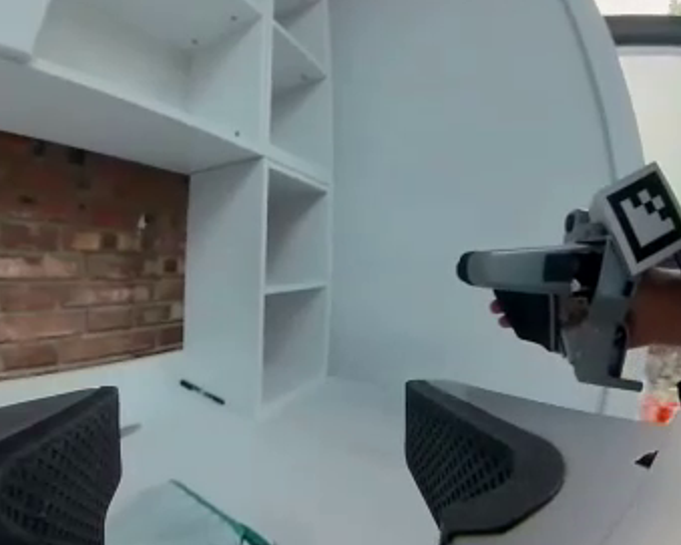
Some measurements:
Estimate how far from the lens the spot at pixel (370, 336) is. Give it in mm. 890
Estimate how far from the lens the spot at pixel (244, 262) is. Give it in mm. 559
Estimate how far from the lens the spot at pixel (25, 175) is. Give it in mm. 348
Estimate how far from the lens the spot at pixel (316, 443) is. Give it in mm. 502
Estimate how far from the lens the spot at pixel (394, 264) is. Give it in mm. 866
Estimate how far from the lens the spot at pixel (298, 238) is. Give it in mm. 816
